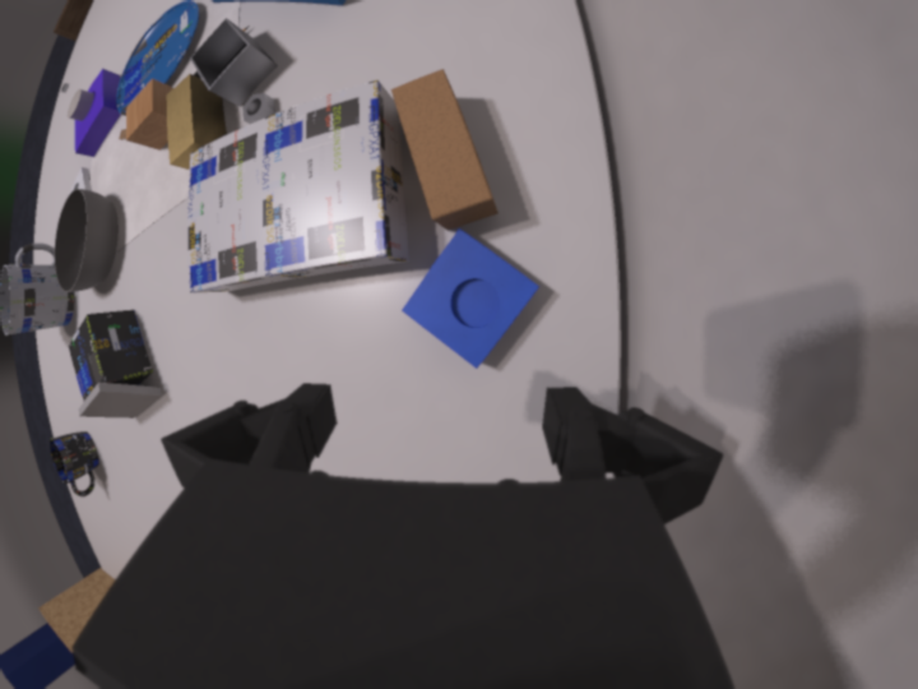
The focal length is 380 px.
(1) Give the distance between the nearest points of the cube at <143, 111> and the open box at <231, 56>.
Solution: Approximately 2.0 inches.
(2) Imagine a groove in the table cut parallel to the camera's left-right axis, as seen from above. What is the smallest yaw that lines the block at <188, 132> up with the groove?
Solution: Approximately 70°.
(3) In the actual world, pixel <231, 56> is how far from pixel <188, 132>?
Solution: Approximately 4.5 inches.
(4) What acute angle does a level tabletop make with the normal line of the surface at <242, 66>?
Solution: Approximately 0°.
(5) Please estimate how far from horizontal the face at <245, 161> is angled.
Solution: Approximately 0°.
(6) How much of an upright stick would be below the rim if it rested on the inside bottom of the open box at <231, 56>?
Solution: Approximately 1.6 inches.
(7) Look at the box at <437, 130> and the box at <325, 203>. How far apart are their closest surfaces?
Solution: Approximately 0.3 inches.
